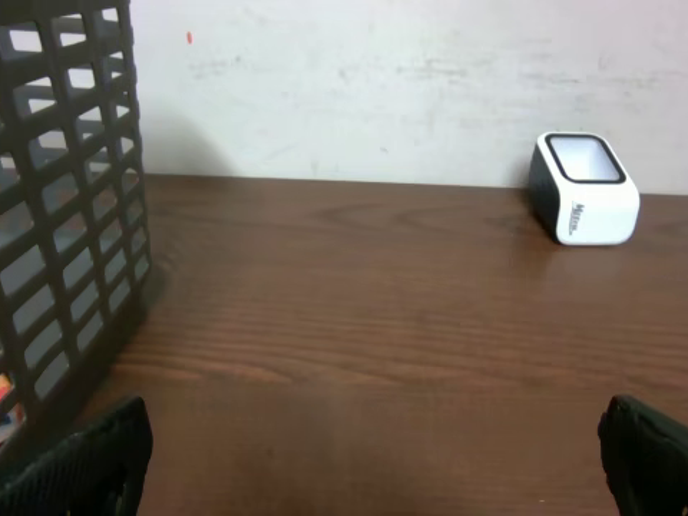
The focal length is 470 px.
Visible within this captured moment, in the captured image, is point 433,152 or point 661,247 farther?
point 433,152

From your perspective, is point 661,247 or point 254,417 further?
point 661,247

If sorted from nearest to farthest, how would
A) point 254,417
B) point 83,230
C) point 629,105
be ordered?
1. point 83,230
2. point 254,417
3. point 629,105

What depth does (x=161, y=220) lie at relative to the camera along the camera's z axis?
1.701 ft

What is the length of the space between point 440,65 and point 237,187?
0.289 meters

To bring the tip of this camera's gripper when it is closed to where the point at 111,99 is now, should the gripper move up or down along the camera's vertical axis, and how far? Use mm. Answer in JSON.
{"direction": "up", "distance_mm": 125}

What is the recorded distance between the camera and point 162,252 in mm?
461

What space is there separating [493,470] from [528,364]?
0.319ft

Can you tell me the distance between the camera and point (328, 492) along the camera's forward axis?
0.840ft

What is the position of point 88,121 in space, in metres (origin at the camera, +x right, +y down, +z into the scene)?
(-0.137, -0.073, 0.257)

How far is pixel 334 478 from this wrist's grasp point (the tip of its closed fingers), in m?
0.192

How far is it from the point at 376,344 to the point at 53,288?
21.1cm

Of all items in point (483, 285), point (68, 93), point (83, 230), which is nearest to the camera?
point (68, 93)

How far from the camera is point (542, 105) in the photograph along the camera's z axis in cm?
55.8

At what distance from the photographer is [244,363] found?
33.7 centimetres

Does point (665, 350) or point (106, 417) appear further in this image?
point (665, 350)

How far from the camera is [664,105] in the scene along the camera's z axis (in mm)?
548

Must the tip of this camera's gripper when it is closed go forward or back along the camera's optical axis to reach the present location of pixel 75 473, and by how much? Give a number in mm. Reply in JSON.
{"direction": "back", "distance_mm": 20}

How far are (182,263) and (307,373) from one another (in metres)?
0.188

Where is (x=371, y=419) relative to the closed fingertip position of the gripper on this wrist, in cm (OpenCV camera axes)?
(1.3, 7.0, 20.2)

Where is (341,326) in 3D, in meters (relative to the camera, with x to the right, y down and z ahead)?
(-0.001, 0.054, 0.373)

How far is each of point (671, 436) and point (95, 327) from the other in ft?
1.021

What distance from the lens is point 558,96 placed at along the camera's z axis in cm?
55.2

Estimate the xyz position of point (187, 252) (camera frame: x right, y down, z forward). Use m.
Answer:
(-0.152, -0.005, 0.462)

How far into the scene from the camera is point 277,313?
0.386 metres

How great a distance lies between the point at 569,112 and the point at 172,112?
494 millimetres

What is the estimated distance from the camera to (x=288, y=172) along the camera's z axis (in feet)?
2.044
